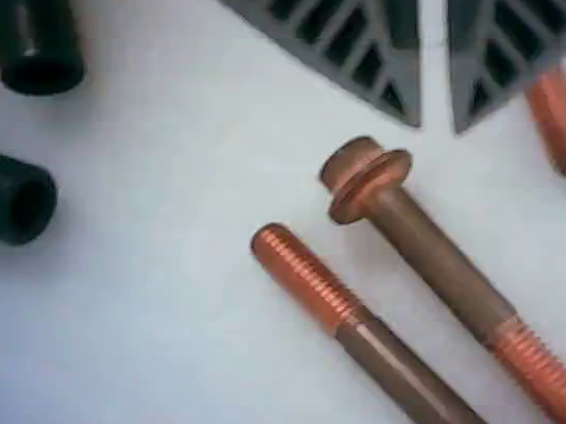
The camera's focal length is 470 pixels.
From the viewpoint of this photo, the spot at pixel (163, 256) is 21.4cm away.
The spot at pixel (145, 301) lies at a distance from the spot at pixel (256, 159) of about 8.3cm.
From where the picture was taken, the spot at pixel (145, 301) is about 21.8cm away.
